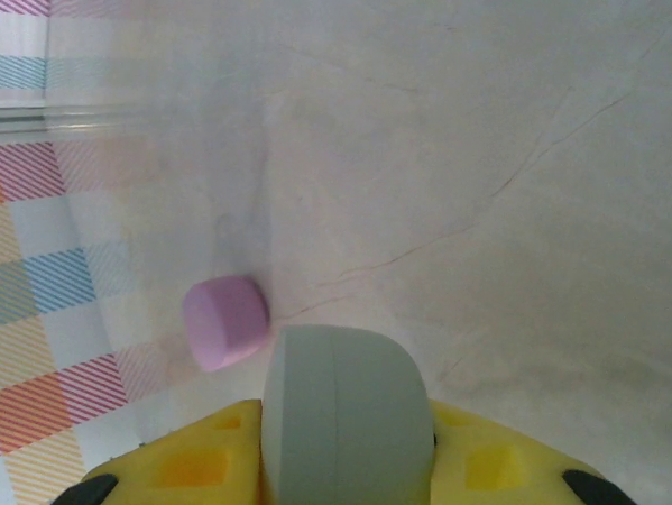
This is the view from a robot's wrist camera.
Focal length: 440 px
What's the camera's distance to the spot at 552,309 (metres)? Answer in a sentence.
In camera coordinates, the spot at 552,309 has a depth of 0.10 metres.

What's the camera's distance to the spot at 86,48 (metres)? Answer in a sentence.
In camera coordinates, the spot at 86,48 has a depth of 0.36 metres.

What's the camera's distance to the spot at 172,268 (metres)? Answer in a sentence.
In camera coordinates, the spot at 172,268 has a depth of 0.31 metres.

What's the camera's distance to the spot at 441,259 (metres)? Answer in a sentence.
In camera coordinates, the spot at 441,259 has a depth of 0.12 metres.

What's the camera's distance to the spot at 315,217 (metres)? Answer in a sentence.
In camera coordinates, the spot at 315,217 has a depth of 0.16 metres.

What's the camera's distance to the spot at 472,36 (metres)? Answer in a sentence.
In camera coordinates, the spot at 472,36 has a depth of 0.10 metres.

